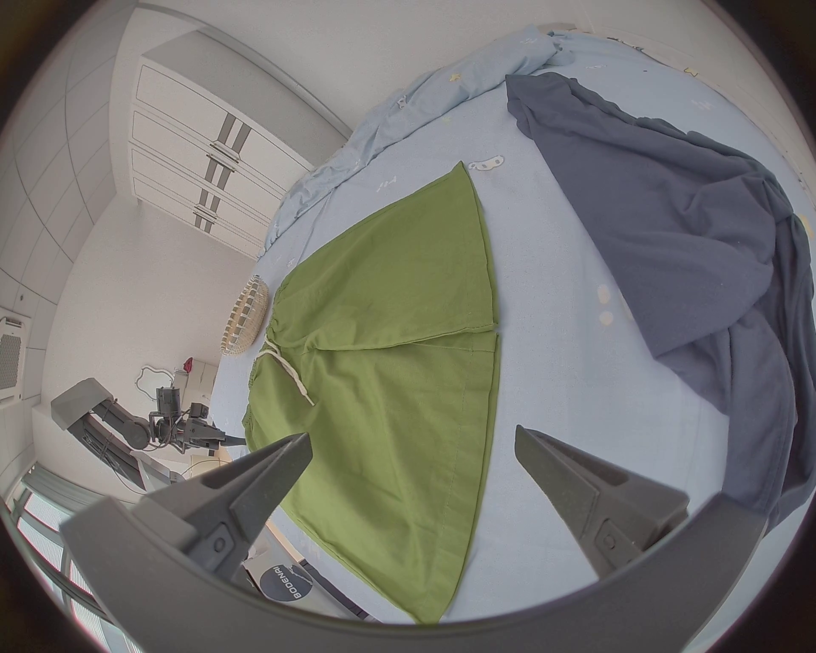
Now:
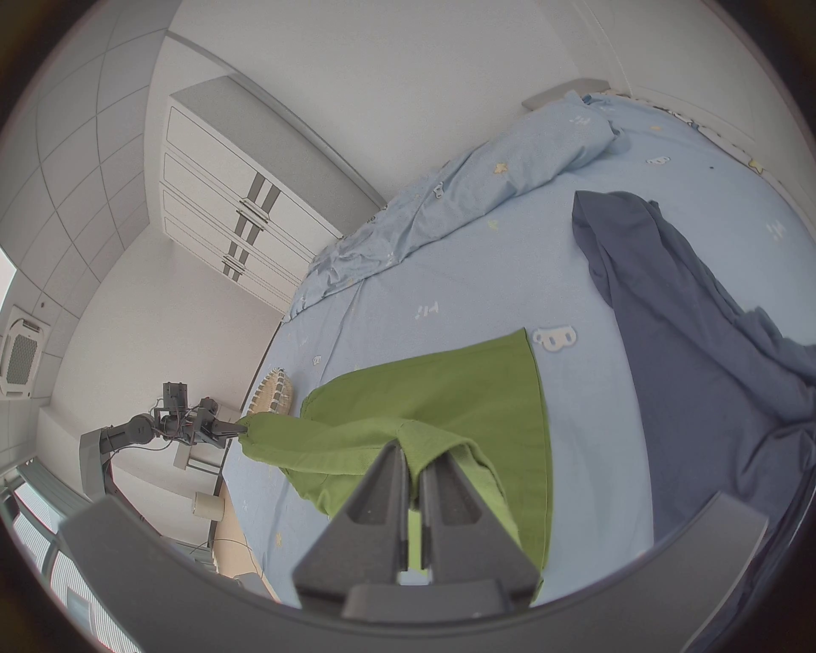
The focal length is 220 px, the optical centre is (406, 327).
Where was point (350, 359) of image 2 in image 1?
[320, 245]
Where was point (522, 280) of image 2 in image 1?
[464, 142]
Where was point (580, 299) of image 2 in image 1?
[508, 140]
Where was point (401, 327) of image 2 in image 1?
[364, 202]
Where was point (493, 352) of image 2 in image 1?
[437, 185]
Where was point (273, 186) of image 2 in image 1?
[244, 125]
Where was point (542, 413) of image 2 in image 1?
[476, 206]
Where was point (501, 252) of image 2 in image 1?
[450, 132]
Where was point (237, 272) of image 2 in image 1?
[209, 221]
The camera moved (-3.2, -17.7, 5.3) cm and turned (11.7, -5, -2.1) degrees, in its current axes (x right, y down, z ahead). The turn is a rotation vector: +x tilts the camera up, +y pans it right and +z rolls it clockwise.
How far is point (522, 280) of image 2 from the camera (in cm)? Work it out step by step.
Same point in image 1: (464, 142)
Lens distortion: too large to triangulate
Estimated depth ~ 29.6 cm
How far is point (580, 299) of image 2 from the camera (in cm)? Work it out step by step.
Same point in image 1: (508, 140)
Lens distortion: too large to triangulate
Estimated depth ~ 22.3 cm
